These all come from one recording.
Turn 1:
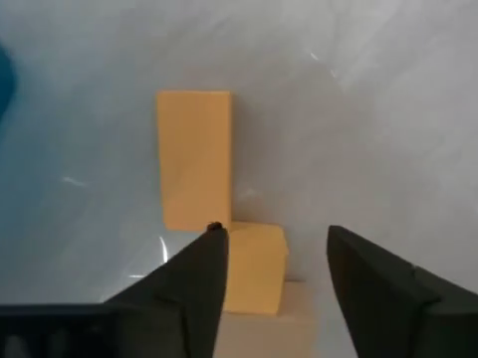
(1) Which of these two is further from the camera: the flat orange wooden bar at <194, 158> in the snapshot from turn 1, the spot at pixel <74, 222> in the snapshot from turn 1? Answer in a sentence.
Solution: I think the spot at pixel <74, 222> in the snapshot from turn 1.
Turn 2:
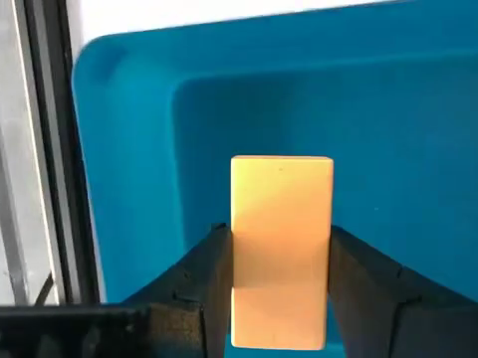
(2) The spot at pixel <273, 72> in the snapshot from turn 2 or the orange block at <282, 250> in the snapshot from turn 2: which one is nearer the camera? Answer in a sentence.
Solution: The orange block at <282, 250> in the snapshot from turn 2 is the nearer one.
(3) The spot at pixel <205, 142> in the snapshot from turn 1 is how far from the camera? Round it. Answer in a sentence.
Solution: The camera is 14 centimetres from the spot at pixel <205, 142> in the snapshot from turn 1.
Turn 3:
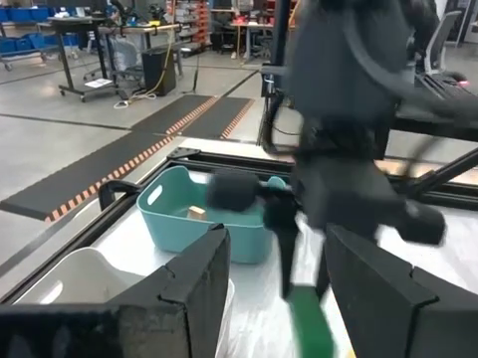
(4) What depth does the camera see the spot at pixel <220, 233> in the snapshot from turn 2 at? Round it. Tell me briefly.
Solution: Depth: 10 centimetres.
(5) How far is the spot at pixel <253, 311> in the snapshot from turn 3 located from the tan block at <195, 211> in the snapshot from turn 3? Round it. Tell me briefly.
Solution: approx 20 centimetres
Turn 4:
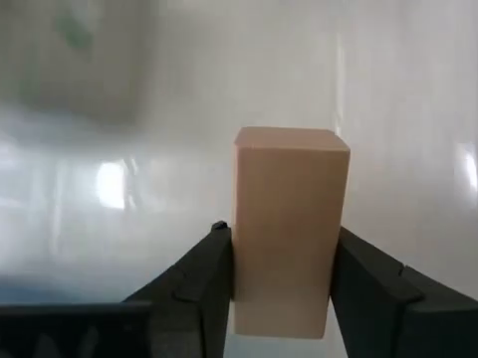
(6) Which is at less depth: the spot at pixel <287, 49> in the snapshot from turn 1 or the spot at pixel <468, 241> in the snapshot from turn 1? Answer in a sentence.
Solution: The spot at pixel <287, 49> in the snapshot from turn 1 is closest.
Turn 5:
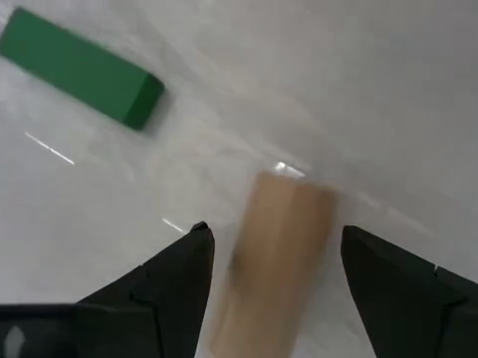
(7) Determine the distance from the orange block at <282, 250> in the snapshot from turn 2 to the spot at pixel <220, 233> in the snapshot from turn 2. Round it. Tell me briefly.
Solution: About 2 centimetres, straight-line.
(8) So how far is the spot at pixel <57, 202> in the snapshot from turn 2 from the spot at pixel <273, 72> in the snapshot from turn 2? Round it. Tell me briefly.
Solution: Looks like 18 centimetres.
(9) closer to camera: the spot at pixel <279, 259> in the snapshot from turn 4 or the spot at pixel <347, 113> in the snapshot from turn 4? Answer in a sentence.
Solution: The spot at pixel <279, 259> in the snapshot from turn 4 is closest.
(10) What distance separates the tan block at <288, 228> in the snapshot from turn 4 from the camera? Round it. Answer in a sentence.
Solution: I'd say 9 centimetres.
